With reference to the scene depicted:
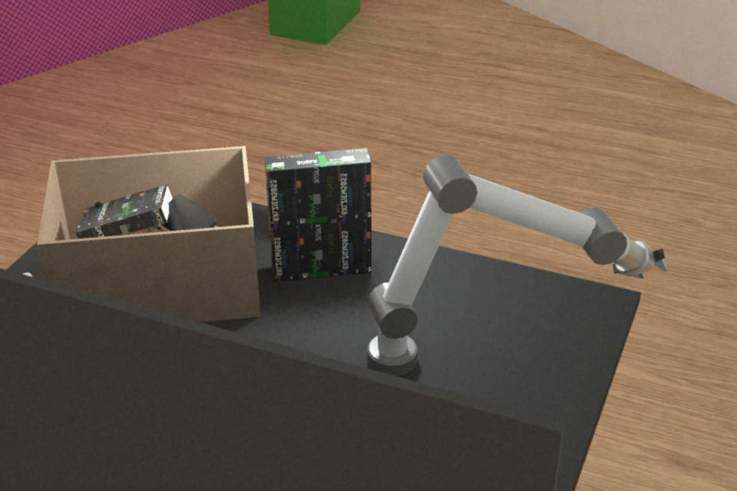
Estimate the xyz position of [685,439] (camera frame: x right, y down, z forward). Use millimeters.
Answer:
(907, 556, 3218)

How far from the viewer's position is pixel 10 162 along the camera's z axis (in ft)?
14.649

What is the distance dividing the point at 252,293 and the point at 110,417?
472 mm

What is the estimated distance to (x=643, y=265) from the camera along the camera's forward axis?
210.4cm

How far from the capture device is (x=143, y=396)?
69.55 inches

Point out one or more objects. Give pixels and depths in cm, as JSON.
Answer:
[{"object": "phone", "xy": [187, 215], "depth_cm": 222.2}, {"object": "box", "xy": [319, 214], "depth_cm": 226.7}]

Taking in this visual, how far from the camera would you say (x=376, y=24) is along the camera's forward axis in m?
5.485

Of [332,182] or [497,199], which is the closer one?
[497,199]

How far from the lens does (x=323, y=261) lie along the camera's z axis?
7.665ft

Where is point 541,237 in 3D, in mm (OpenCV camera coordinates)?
(620, -29, 4031)

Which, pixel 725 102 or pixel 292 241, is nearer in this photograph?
pixel 292 241

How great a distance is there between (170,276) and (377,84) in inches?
116.21

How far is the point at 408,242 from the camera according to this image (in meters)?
1.995

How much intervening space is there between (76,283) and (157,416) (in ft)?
1.553

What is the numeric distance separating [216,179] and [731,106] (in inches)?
121.44

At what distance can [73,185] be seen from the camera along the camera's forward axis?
2.359m

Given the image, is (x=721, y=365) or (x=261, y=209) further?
(x=721, y=365)

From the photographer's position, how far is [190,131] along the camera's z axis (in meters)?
4.655
